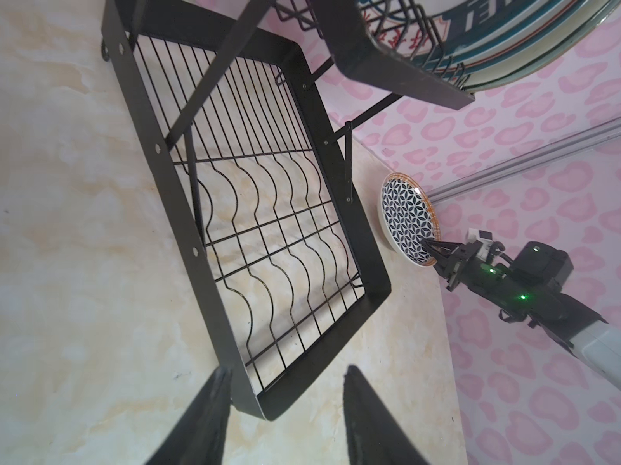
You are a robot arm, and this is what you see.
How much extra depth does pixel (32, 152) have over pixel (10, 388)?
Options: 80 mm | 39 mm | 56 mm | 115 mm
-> 39 mm
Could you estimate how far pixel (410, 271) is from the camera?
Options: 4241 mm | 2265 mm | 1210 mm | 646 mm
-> 646 mm
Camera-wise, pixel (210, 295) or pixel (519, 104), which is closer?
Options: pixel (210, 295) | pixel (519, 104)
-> pixel (210, 295)
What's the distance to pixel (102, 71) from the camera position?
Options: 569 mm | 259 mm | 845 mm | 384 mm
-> 259 mm
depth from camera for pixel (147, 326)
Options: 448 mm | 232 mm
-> 232 mm
